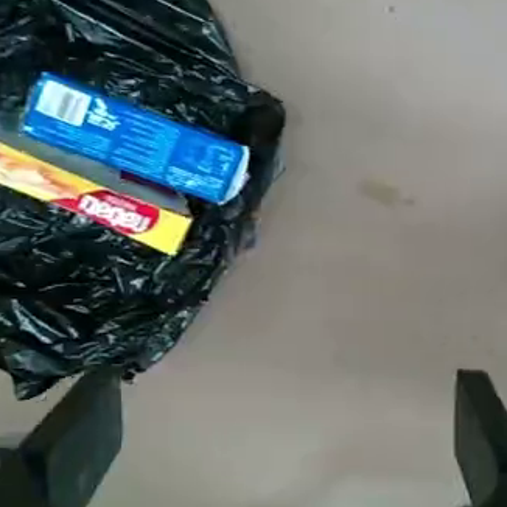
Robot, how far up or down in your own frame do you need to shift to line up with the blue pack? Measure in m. up by 0.058
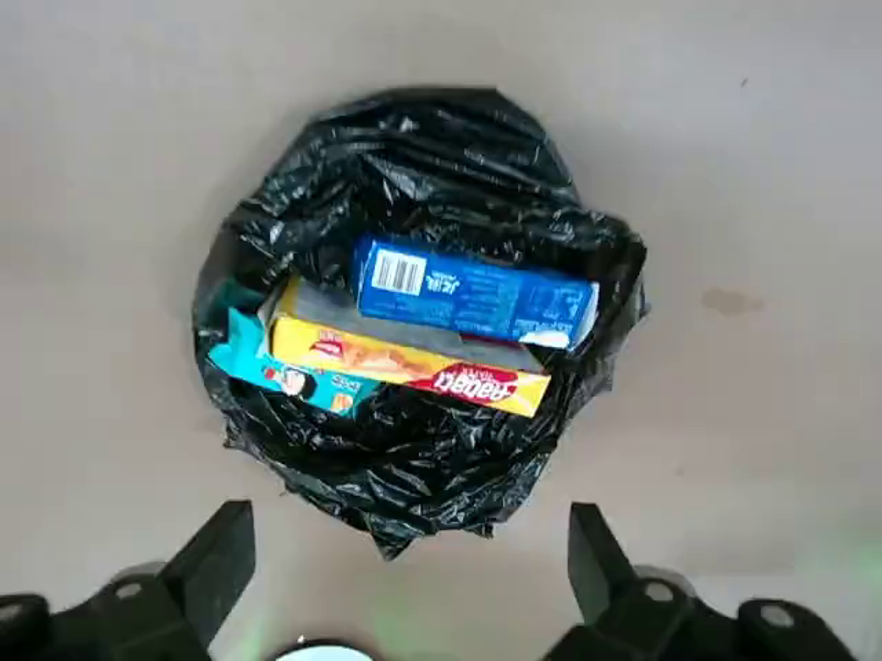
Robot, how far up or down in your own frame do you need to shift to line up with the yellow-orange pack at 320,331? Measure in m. up by 0.030
